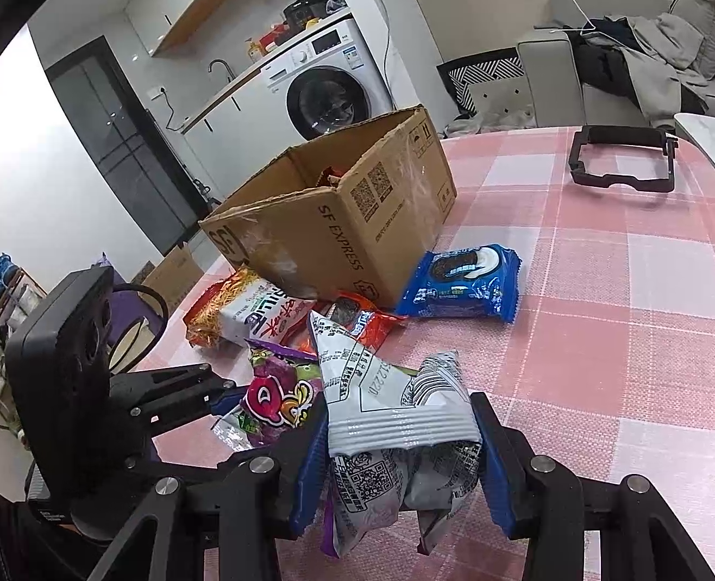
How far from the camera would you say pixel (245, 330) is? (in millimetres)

~288 mm

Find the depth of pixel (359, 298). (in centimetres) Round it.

~27 cm

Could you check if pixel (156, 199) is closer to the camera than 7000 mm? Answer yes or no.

yes

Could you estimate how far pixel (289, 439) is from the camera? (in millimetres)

~86 mm

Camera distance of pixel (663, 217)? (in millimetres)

~205 mm

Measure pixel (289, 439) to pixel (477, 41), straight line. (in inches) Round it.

~112 in

